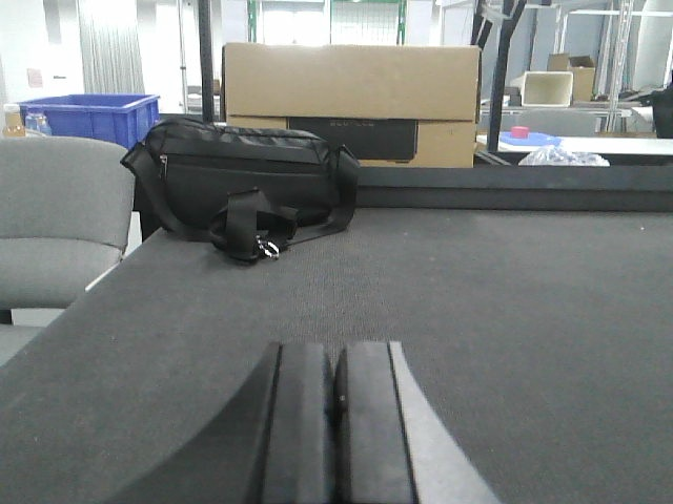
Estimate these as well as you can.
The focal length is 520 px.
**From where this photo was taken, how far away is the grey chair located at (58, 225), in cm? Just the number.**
118.8

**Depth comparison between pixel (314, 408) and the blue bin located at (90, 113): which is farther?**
blue bin located at (90, 113)

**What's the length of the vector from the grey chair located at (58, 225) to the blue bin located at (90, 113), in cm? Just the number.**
38.8

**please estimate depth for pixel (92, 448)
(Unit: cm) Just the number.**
34.1

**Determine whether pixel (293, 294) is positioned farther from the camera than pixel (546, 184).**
No

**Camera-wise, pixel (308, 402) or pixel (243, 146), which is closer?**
pixel (308, 402)

